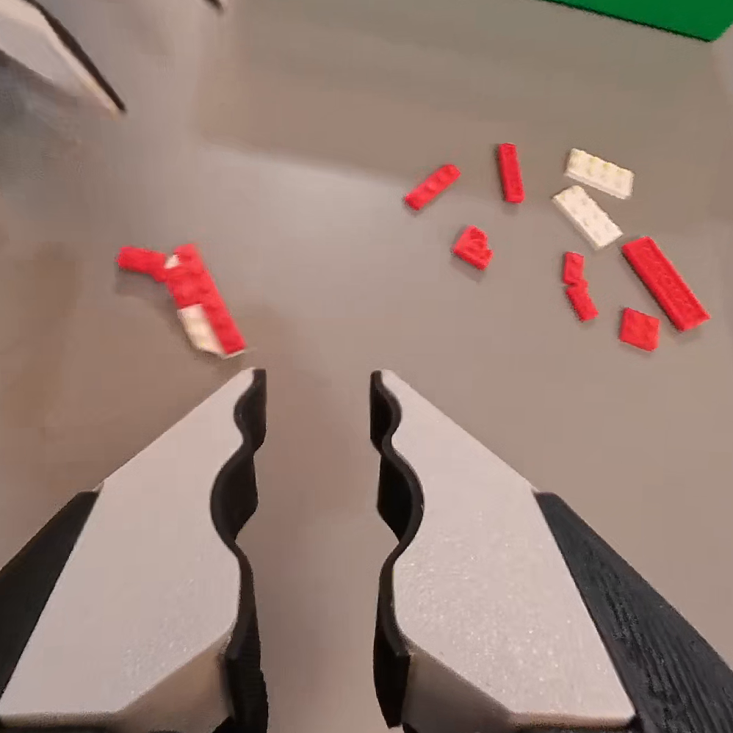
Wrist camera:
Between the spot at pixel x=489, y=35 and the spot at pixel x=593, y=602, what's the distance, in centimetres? 33.7 centimetres.
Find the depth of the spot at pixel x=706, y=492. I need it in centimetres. 24.9 centimetres.
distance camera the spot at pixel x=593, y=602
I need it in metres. 0.076 metres.
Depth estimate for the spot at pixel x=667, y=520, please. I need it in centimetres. 23.8 centimetres.
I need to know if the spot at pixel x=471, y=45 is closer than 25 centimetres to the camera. No.
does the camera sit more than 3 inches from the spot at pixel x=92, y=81 Yes.
